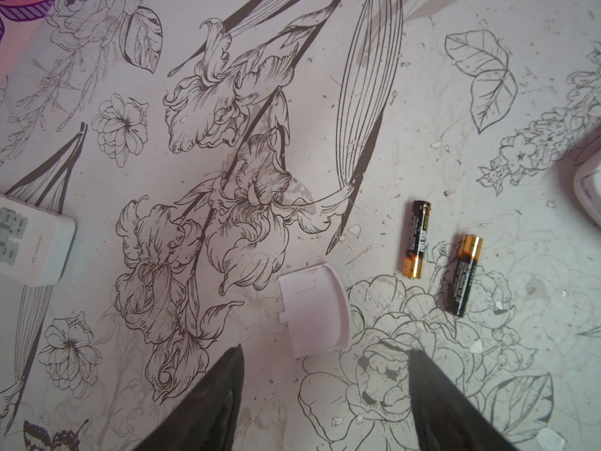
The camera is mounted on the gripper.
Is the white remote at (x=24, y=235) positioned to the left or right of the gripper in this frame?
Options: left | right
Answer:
left
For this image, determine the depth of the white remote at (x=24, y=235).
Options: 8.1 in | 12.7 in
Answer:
8.1 in
